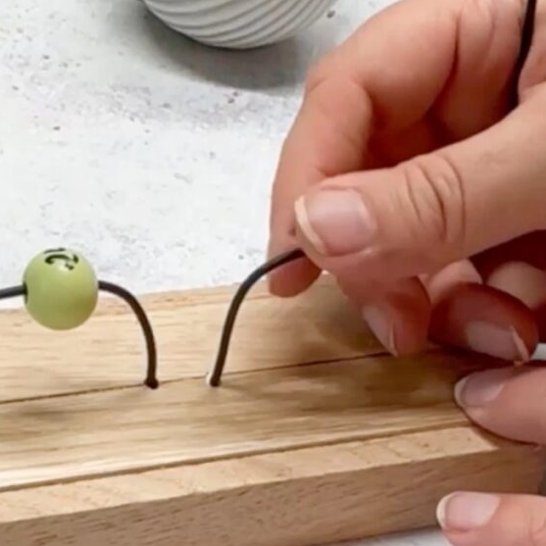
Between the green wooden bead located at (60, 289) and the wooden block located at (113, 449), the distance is 1.7 in.
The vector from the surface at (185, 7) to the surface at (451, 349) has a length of 6.4 in.
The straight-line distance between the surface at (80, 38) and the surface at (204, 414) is 8.1 in.
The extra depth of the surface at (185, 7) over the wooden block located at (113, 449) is 6.4 in.
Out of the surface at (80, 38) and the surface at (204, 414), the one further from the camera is the surface at (80, 38).
